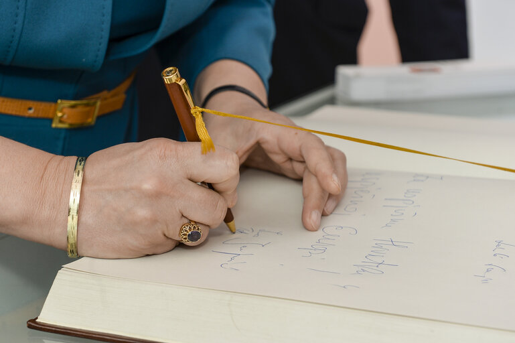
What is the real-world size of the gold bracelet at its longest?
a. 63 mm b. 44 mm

a.

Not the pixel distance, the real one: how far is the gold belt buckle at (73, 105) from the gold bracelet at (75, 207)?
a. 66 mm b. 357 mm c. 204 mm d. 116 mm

c.

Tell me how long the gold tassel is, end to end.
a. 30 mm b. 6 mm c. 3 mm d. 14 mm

a.

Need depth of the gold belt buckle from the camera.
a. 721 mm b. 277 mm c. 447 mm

a.

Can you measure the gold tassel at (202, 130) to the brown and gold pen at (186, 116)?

14 mm

